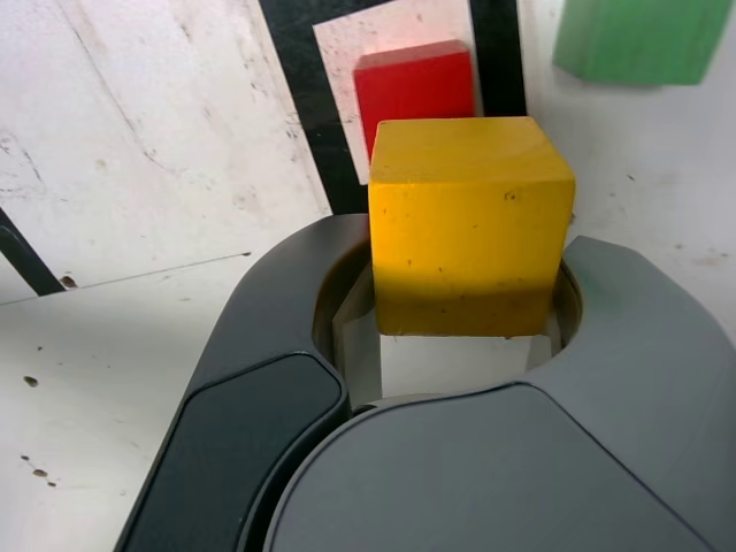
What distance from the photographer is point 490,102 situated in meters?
0.191

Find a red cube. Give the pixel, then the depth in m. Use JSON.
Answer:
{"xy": [414, 84], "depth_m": 0.155}

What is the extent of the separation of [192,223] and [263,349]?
0.179 metres

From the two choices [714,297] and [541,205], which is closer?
[541,205]

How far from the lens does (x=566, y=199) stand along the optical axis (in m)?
0.082

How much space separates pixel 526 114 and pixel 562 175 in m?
0.126

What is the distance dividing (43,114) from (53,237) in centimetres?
7.1

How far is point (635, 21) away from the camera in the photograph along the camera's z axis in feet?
0.462

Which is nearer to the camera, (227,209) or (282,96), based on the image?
(282,96)

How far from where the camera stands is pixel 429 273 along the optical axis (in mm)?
94

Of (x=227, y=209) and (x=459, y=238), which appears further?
(x=227, y=209)

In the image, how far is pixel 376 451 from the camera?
0.193ft

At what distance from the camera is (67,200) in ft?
0.768

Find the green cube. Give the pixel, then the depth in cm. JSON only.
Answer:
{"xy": [638, 39], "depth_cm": 14.3}

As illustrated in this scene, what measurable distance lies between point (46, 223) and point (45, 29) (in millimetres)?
101

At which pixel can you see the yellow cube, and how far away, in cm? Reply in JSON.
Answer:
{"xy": [470, 224], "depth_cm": 8.7}

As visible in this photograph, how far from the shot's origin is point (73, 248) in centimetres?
25.1

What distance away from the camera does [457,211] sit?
8.6 cm

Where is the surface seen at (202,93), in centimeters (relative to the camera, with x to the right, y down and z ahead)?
(-7.2, -8.1, 19.8)

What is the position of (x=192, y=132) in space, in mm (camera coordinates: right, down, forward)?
(-80, -67, 208)
